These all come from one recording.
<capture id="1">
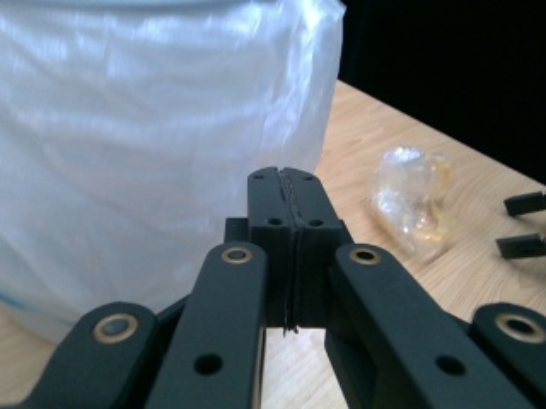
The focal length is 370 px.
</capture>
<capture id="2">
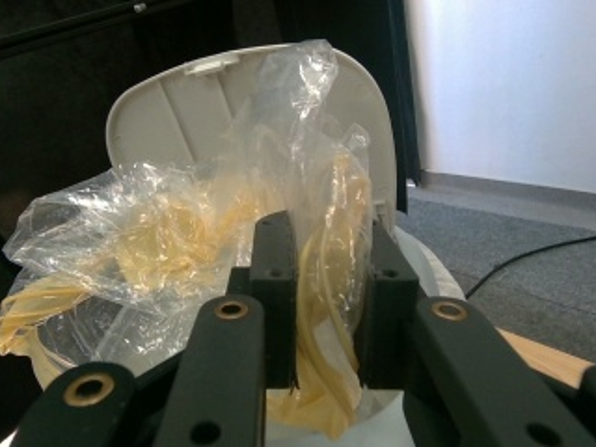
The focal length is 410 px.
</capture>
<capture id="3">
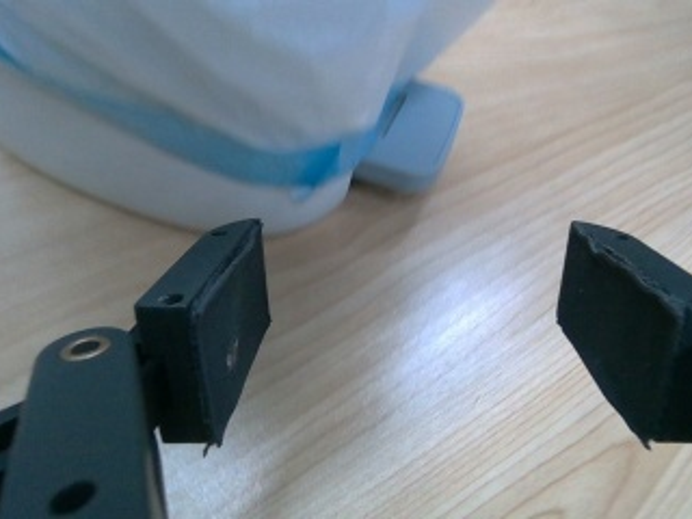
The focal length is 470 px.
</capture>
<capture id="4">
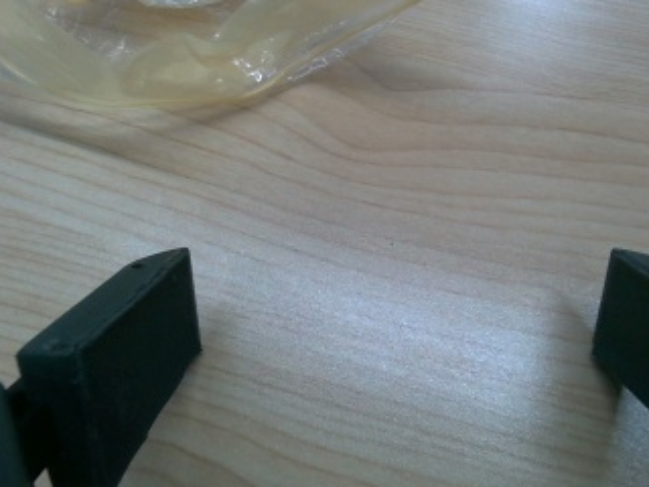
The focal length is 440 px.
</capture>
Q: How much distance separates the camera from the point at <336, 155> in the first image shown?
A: About 52.8 cm
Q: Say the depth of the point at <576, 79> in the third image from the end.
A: About 132.3 cm
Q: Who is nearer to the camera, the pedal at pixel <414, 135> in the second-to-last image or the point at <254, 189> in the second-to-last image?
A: The point at <254, 189> in the second-to-last image
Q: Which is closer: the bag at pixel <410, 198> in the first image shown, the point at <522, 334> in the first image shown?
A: The point at <522, 334> in the first image shown
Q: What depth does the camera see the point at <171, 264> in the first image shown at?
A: About 17.2 cm
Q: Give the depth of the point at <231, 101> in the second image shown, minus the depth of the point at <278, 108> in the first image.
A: 6.3 cm
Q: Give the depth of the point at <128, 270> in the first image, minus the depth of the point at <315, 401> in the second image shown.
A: 7.6 cm
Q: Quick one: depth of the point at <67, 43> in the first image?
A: About 10.2 cm
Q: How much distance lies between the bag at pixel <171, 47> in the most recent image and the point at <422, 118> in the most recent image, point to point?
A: About 8.5 cm
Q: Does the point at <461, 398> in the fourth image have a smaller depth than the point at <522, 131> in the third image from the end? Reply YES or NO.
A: YES
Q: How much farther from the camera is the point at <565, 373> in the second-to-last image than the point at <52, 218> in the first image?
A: 3.5 cm
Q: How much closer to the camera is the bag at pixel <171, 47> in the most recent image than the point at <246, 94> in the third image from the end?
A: 7.3 cm
